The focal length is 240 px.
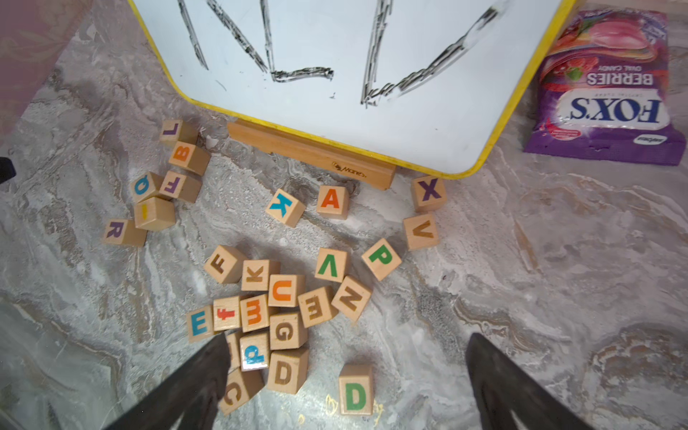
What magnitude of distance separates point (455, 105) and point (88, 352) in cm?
47.9

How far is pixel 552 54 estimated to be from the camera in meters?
0.258

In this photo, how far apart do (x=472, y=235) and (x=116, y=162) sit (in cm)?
49.8

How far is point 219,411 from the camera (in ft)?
0.849

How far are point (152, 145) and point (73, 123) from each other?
16.7 cm

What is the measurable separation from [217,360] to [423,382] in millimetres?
218

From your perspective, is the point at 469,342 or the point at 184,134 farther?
the point at 184,134

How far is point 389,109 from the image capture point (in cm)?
20.3

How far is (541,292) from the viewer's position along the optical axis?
237 mm

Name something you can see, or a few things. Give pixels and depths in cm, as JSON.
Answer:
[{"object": "purple candy bag", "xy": [603, 85], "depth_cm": 23.6}]

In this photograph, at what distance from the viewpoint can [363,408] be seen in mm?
213

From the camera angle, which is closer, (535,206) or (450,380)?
(450,380)

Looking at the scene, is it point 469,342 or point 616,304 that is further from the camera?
point 616,304

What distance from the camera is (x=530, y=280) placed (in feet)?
0.792

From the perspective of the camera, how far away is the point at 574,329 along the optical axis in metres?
0.226

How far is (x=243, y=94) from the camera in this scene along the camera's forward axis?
256 millimetres

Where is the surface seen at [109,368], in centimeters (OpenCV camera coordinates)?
(-28.2, 17.6, 28.9)

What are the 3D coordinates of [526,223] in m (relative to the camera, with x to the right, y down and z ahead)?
(0.192, 0.012, 0.254)
